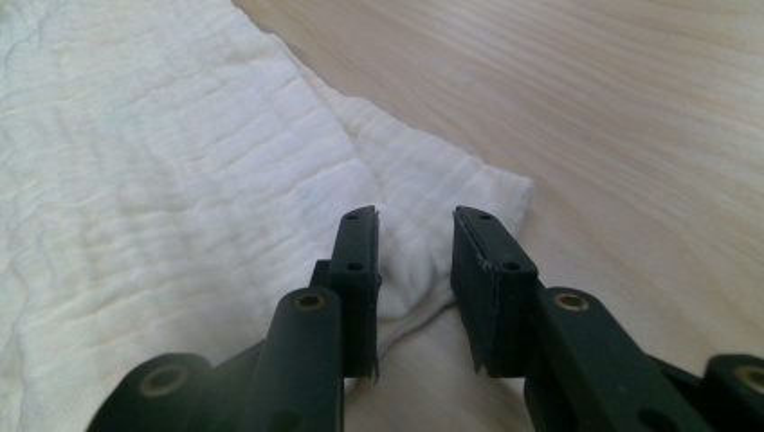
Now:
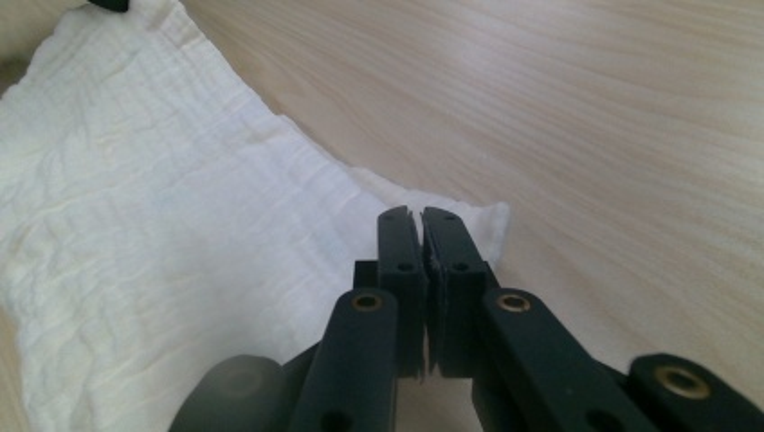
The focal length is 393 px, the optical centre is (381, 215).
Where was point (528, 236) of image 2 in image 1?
[516, 167]
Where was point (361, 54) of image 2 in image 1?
out of view
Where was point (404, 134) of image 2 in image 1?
[378, 58]
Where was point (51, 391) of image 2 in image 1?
out of view
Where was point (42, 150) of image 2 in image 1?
out of view
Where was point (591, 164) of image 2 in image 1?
[587, 88]
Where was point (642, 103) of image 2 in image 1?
[646, 20]
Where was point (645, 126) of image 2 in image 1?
[649, 46]
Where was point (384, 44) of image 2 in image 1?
out of view
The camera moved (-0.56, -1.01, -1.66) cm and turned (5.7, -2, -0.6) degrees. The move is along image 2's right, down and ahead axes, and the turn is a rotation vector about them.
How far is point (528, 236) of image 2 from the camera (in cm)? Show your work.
Match in image 1: (516, 167)
Lens distortion: small
Corrected for the turn = (516, 167) rotated by (-5.7, 2, 0.6) degrees = (531, 207)
Disparity in y = 207 - 236 = -29 px
Pixels from centre = 207 - 215 = -8 px
Depth = (focal length * move down - pixels from centre * move ahead) / disparity = (393 * (-1.01) - (-8) * (-1.66)) / (-29) = (-396.93 - 13.28) / (-29) = -410.21 / (-29) = 14.1 cm
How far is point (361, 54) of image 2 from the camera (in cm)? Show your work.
Match in image 1: out of view, so can't triangulate
Depth: about 22.3 cm
